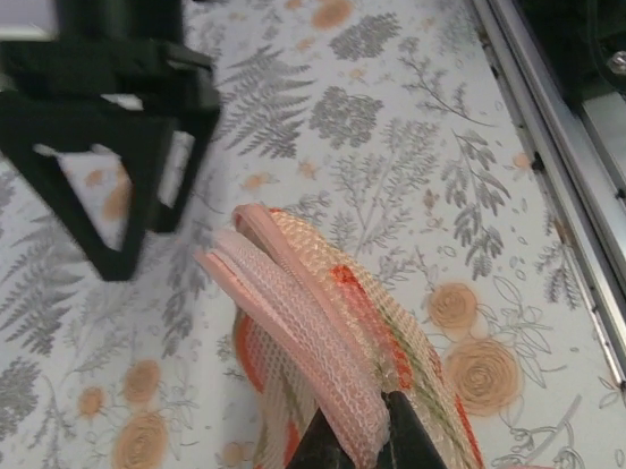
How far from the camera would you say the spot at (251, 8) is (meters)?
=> 0.522
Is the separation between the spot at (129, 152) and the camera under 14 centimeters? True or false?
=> False
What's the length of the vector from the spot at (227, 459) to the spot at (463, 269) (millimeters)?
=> 168
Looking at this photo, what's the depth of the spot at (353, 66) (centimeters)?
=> 40.5
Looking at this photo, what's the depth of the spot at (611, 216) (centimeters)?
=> 25.0
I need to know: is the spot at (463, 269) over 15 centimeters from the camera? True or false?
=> True
